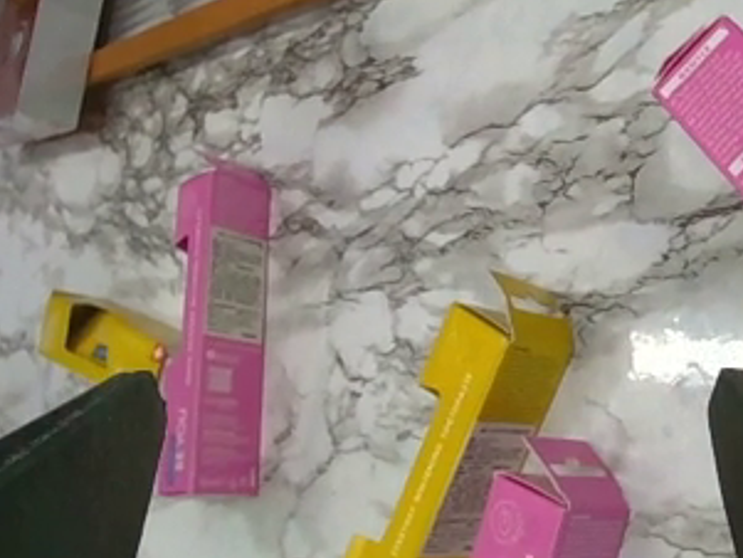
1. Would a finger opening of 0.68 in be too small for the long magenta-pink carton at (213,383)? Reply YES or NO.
YES.
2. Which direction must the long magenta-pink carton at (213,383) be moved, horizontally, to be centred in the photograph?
right
